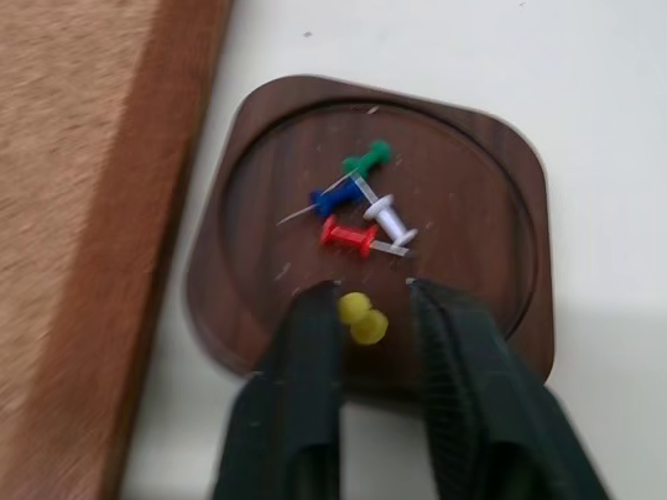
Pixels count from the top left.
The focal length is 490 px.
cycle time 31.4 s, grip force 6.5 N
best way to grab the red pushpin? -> Grip the plastic body, avoid the point
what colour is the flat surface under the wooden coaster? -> White
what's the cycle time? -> The cycle time is 31.4 s.
What's the spatial distance between the yellow pushpin @ 364,322 and the tray @ 496,204? Use centimetres. Digits only. -> 5.4
How far would I have to move to get from point 251,125 to point 107,284 in a straight line? Use centimetres. Digits only. -> 5.6
Quick one: depth of the yellow pushpin @ 364,322? Use centimetres. Digits only. -> 10.3
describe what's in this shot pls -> Dark gripper fingers reach over a dark wooden coaster holding several colourful pushpins, on a white surface beside a wood-framed cork board.
